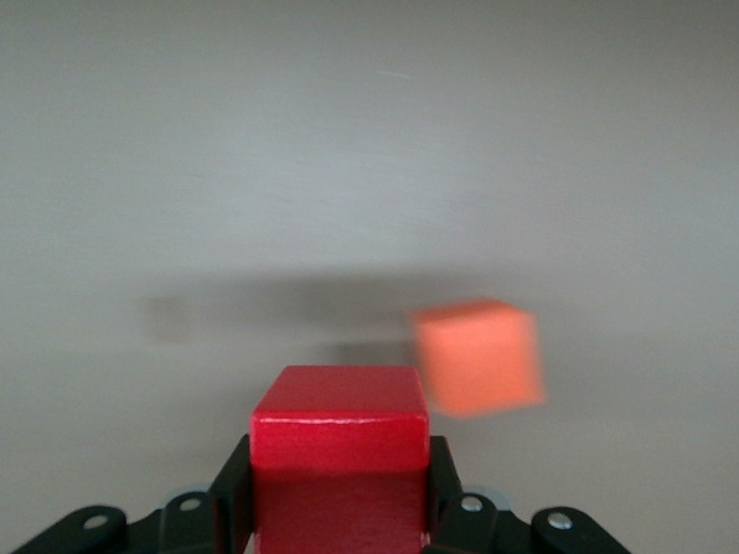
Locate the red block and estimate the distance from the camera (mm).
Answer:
[337, 467], 138 mm

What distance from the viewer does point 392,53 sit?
27.8 cm

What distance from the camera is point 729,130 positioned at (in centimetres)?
29.2

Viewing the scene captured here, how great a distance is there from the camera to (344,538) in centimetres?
14.0

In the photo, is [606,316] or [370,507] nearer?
[370,507]

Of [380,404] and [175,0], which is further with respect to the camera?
[175,0]

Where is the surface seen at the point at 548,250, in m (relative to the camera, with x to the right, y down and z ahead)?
(0.110, -0.016, 0.293)

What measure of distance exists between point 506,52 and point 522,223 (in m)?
0.101

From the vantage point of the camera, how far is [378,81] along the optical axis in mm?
279

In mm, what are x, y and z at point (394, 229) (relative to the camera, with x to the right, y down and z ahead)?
(15, -28, 287)

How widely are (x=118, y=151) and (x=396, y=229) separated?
0.546ft

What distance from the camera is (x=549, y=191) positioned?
29.0 centimetres

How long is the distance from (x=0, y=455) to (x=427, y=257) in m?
0.283

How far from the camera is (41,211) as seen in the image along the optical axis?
0.277 meters

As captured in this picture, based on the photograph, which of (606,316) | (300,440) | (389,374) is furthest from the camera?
(606,316)

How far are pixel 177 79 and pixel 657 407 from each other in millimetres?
356

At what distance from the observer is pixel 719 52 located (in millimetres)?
287

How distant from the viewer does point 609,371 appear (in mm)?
302
